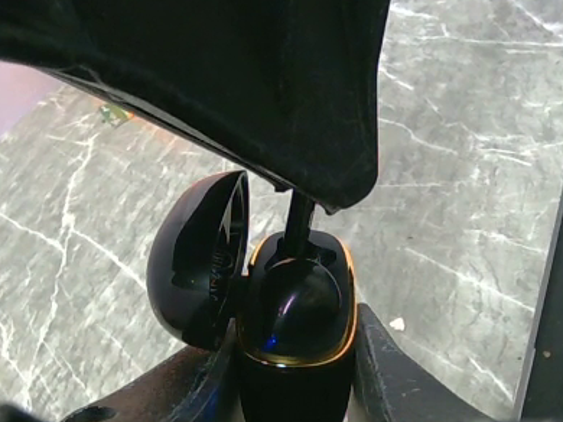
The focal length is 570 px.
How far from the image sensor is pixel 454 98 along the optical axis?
45.3 centimetres

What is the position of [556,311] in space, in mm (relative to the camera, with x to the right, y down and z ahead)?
(147, 54, 288)

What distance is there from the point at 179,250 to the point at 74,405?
31.7 centimetres

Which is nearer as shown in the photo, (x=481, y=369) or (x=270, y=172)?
(x=270, y=172)

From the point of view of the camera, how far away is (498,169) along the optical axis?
37.5 centimetres

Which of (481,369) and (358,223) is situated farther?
(358,223)

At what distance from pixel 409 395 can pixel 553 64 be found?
429mm

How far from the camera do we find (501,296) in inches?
11.90

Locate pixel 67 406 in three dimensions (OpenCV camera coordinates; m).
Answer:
(-0.140, 0.129, 0.374)

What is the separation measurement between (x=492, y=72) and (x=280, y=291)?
0.416 meters

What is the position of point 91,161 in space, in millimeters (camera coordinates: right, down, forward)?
(-201, -52, 624)

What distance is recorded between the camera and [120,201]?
21.22 inches

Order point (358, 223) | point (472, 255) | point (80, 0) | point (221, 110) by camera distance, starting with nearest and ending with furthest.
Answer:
point (80, 0) → point (221, 110) → point (472, 255) → point (358, 223)

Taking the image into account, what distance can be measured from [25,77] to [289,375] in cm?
82.3

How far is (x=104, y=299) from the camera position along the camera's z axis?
0.441m

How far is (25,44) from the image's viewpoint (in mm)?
62

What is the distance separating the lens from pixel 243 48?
0.094m

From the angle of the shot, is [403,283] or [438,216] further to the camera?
[438,216]

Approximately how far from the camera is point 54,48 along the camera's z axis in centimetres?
6.4

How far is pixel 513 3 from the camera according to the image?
529mm

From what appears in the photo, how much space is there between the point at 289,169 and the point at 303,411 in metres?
0.046

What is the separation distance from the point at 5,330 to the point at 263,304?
42.6 centimetres

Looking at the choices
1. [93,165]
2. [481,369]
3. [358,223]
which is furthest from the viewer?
[93,165]
